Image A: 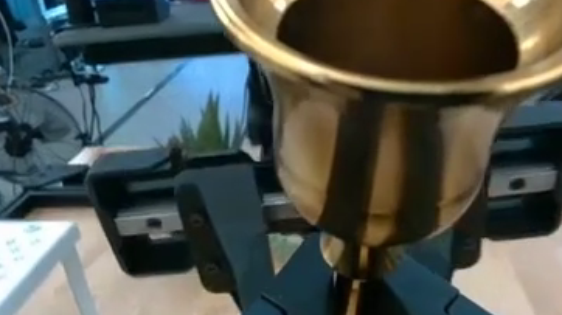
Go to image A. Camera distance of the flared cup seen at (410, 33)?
84 mm
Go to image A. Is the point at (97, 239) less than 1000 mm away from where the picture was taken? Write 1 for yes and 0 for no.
1
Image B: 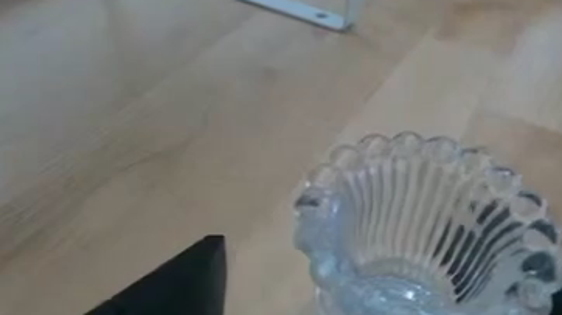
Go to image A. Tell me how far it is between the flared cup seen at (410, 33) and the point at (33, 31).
4844 mm
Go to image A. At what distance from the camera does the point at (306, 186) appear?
70 mm
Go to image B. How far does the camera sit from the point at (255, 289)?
166 mm
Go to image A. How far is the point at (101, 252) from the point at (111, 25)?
525 mm
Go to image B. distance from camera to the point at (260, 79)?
254 mm
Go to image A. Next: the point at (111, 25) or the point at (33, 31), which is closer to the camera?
the point at (111, 25)
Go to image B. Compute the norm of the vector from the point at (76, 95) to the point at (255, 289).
140 mm
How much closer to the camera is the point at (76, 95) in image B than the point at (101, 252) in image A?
280 mm
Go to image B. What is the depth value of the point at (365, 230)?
89 mm
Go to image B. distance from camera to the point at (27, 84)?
251 mm
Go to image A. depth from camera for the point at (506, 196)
199 mm
